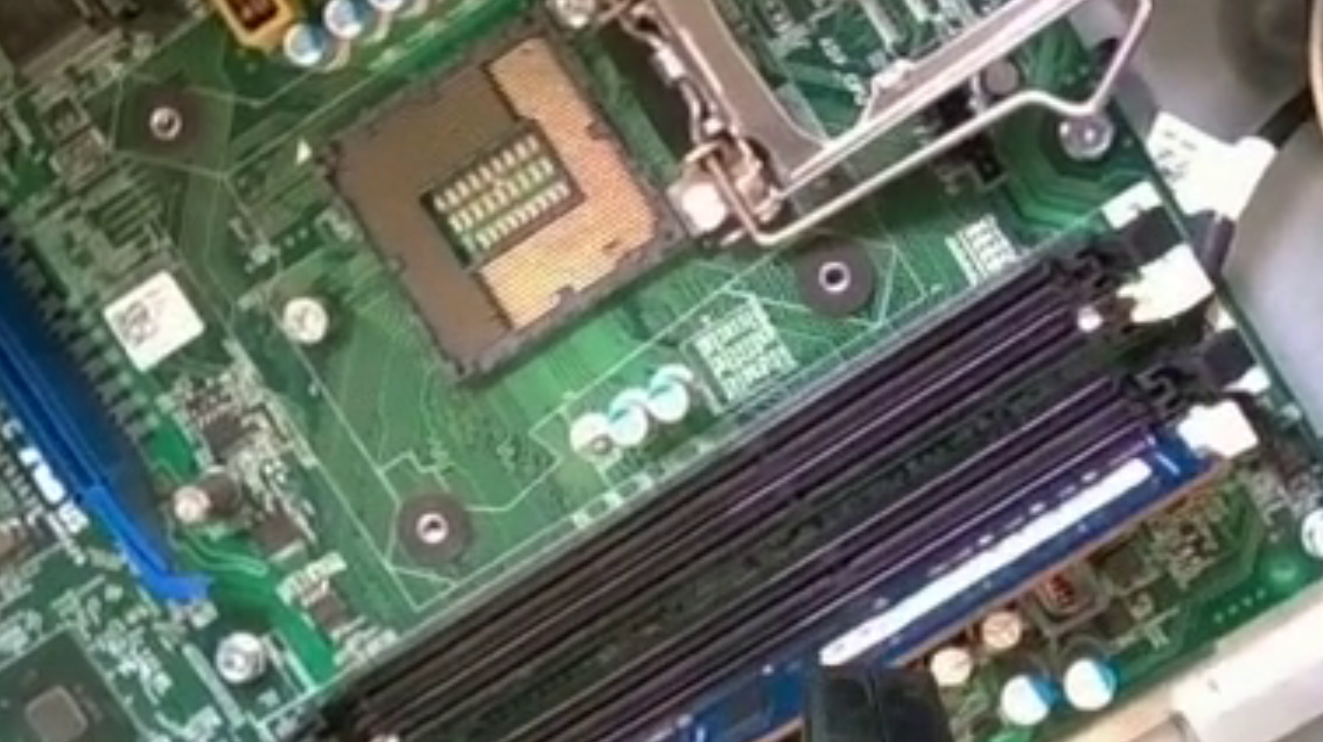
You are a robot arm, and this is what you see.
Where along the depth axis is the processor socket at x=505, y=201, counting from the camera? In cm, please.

21.2 centimetres

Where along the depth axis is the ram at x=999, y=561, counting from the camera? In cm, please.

19.5 centimetres

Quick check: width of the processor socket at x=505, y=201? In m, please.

0.040 metres

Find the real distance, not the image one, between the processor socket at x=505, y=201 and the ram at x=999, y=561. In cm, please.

9.1 centimetres

